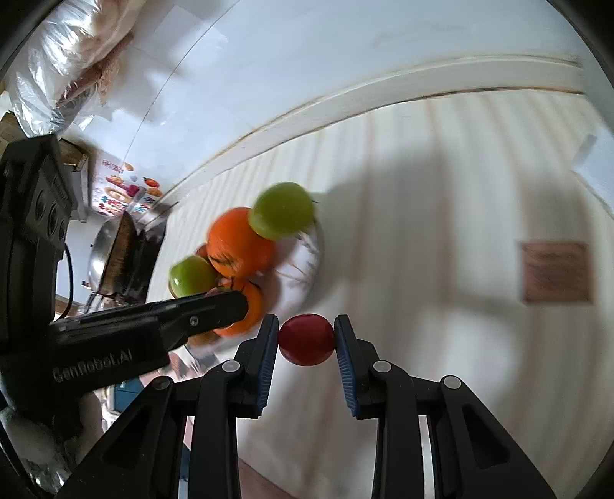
How far back from the lens is point (462, 319)? A rough figure will do. Somewhere near 6 in.
From the camera's point of view, is point (108, 281) or point (430, 146) farther away? Point (108, 281), I'd say.
Point (312, 375) to point (258, 296), how far? A rough figure will do. Straight line: 4 in.
